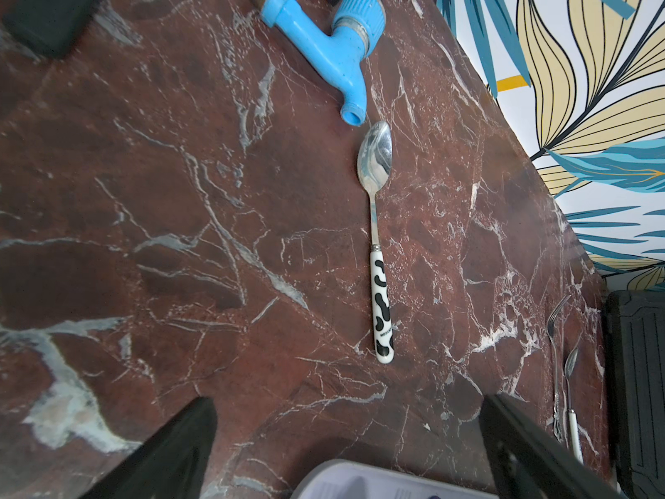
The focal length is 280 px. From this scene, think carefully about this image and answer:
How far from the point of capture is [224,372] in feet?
0.537

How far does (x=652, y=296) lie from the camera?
0.523 m

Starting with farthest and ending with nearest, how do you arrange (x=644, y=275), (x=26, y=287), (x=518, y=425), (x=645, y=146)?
(x=644, y=275) → (x=645, y=146) → (x=26, y=287) → (x=518, y=425)

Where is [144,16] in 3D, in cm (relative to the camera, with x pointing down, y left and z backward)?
(-12.0, 10.3, -15.9)

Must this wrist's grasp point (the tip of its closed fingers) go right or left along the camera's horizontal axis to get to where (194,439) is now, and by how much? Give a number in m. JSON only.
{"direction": "left", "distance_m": 0.047}

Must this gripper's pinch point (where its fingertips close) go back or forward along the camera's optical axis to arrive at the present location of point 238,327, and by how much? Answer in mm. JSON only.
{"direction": "forward", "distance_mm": 75}

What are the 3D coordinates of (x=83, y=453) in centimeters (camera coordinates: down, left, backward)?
(8.4, 11.0, -13.0)

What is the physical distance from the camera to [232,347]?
167 mm

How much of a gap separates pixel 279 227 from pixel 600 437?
721 mm

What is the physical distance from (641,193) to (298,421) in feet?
2.137

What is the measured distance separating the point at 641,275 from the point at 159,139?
3.102 feet

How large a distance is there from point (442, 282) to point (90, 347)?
26.9 cm

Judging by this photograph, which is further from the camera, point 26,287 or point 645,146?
point 645,146

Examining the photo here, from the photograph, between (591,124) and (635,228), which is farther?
(635,228)

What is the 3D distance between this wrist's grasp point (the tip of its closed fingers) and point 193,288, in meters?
0.108

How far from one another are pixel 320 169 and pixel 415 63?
0.182 meters

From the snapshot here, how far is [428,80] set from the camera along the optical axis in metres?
0.303

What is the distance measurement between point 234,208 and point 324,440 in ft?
0.515

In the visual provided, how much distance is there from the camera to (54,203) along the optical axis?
0.133 meters

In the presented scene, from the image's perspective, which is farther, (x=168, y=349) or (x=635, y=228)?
(x=635, y=228)

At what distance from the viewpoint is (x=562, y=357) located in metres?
0.440

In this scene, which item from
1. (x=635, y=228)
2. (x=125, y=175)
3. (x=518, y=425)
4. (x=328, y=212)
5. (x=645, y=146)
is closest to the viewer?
(x=518, y=425)

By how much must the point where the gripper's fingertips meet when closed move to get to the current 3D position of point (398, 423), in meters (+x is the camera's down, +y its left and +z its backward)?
(0.086, -0.051, -0.137)

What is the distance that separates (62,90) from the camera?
0.138 m

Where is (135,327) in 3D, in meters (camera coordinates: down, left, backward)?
(0.036, 0.097, -0.144)

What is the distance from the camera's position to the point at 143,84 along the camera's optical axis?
156mm

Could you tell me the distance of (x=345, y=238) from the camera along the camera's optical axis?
0.722ft
